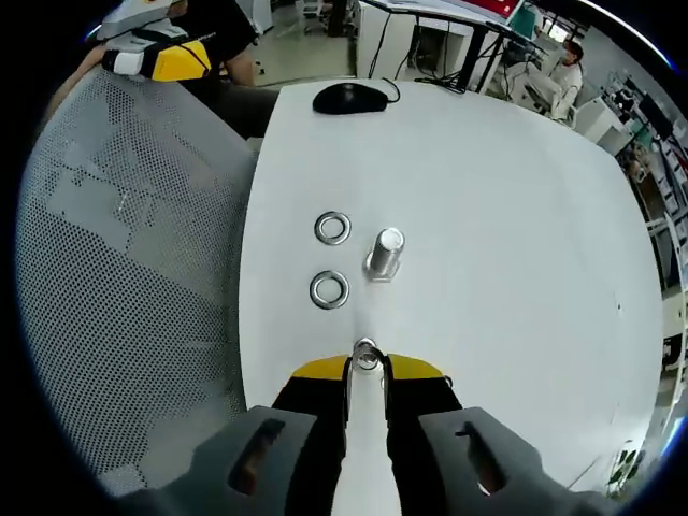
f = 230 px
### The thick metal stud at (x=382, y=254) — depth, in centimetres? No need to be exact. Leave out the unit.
16

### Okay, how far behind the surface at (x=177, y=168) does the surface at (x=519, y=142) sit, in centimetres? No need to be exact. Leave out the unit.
14

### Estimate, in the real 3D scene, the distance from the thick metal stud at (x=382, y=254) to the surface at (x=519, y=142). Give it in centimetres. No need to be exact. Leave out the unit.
37

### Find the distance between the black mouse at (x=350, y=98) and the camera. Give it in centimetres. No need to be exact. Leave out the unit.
27

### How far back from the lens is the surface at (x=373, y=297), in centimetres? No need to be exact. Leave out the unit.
20

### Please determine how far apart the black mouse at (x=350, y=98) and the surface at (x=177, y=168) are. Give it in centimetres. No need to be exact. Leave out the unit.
24

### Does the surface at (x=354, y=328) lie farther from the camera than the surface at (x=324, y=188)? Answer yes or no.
No.

